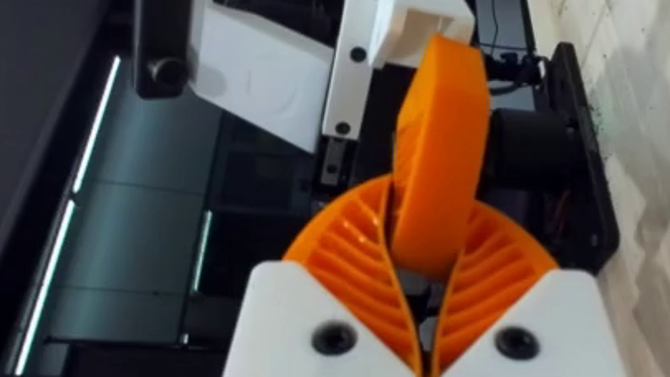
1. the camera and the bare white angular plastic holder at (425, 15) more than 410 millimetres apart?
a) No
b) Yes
a
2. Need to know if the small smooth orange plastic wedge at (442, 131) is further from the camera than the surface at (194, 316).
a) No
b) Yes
a
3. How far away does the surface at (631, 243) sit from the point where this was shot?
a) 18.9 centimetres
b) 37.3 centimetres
b
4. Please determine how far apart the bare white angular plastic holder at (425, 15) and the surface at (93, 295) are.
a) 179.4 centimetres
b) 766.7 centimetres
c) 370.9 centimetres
c
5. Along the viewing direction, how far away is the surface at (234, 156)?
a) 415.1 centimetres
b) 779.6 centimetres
a
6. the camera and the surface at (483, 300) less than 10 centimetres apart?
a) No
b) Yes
a
